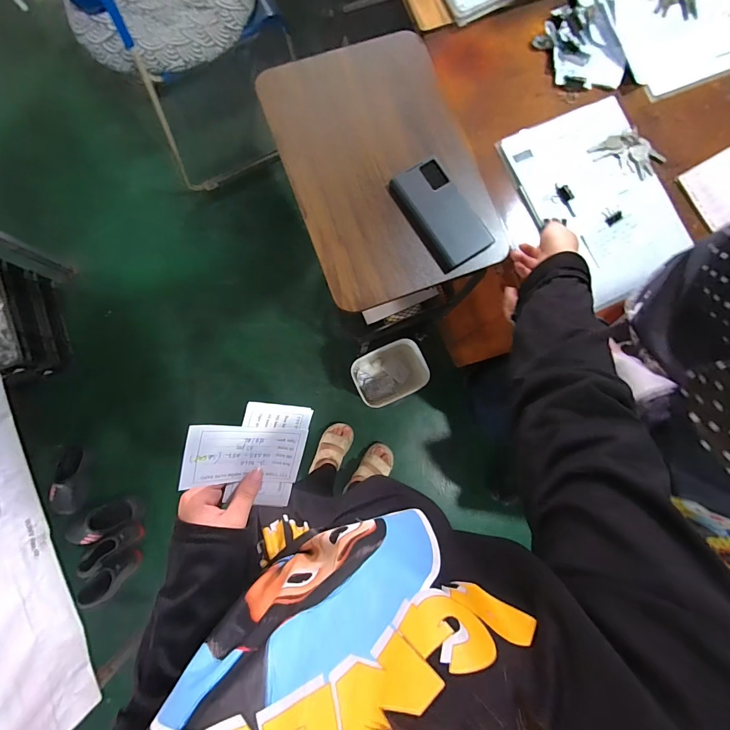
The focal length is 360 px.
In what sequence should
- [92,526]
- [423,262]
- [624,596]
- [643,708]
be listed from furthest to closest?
1. [92,526]
2. [423,262]
3. [624,596]
4. [643,708]

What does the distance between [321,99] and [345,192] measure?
15.0cm

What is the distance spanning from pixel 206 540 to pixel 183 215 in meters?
1.296

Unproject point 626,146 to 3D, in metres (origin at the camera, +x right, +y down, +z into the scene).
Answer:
(0.412, -0.344, 0.573)

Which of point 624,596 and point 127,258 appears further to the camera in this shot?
point 127,258

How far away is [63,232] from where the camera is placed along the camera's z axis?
1.276 metres

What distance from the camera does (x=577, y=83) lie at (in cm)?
58.4

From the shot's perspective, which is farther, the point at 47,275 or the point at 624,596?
the point at 47,275

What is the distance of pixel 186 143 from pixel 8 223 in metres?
0.662

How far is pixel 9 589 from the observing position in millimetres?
706

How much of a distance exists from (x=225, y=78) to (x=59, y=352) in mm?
1109

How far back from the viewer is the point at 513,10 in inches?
23.41

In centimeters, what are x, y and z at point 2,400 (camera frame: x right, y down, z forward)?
(-83.6, 8.3, 83.7)

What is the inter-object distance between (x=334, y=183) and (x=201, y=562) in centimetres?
51.7

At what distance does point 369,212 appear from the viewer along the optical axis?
0.559 metres

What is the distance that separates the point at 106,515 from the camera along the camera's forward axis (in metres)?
1.149

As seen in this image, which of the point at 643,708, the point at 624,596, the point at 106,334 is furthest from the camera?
the point at 106,334

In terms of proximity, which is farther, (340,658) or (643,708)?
(340,658)

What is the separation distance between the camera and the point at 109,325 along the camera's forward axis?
49.40 inches

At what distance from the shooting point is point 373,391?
49.80 inches

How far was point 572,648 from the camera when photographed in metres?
0.168

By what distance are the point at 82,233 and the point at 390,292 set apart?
1.304m

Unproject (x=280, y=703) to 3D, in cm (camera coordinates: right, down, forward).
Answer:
(-4.1, 16.4, 17.5)
